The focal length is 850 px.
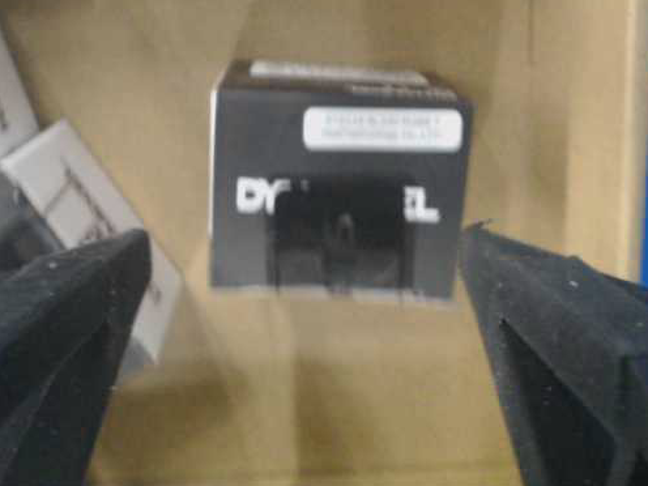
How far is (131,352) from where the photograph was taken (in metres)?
0.204

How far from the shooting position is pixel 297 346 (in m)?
0.262

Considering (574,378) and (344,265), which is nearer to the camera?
(574,378)

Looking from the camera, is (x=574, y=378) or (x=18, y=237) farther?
(x=18, y=237)

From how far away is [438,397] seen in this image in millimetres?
269

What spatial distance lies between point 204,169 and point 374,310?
6.7 centimetres

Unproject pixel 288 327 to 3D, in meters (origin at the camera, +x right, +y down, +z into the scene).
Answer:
(-0.011, 0.026, 0.260)

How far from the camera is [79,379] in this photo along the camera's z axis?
0.132 m

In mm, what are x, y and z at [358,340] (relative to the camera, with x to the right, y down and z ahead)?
(11, 30, 262)

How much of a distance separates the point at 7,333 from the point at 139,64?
0.150 meters

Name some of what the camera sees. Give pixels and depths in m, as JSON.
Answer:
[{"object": "white label", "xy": [383, 129], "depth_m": 0.189}]

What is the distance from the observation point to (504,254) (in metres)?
0.138

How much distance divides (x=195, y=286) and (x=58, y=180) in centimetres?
5.9

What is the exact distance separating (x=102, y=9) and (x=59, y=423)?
0.454 feet

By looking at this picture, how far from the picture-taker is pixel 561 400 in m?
0.131

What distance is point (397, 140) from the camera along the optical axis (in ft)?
0.622

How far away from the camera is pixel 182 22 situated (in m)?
0.230

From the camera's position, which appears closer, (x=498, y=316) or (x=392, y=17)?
(x=498, y=316)
